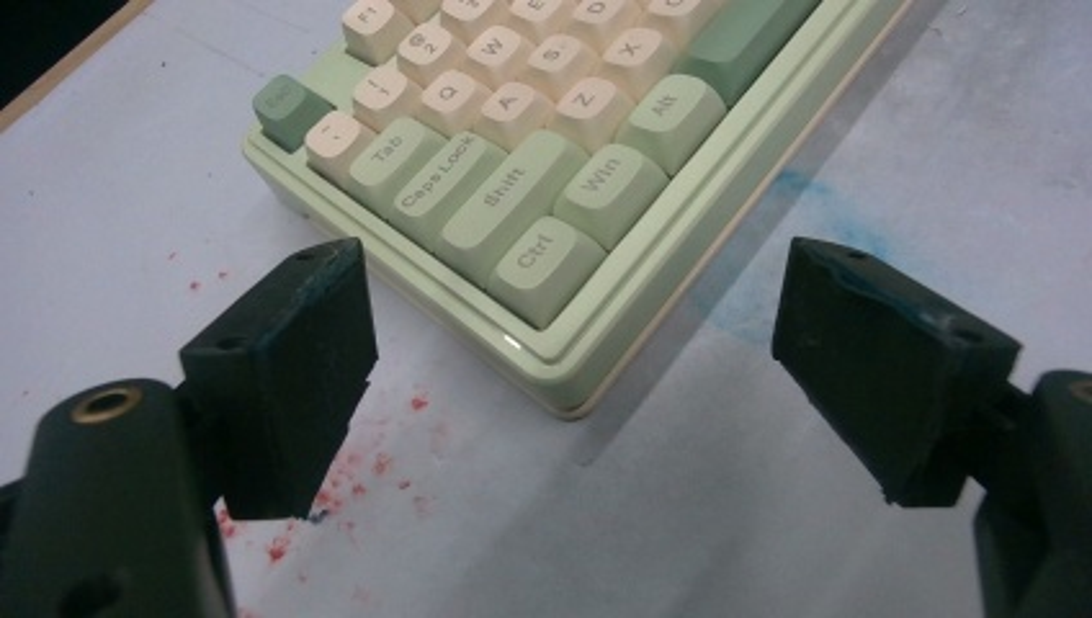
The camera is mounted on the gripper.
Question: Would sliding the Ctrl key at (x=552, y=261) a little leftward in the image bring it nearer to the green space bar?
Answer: no

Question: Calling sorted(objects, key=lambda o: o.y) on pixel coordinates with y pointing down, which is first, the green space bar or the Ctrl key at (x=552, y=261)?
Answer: the green space bar

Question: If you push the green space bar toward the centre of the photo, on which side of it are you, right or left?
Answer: right

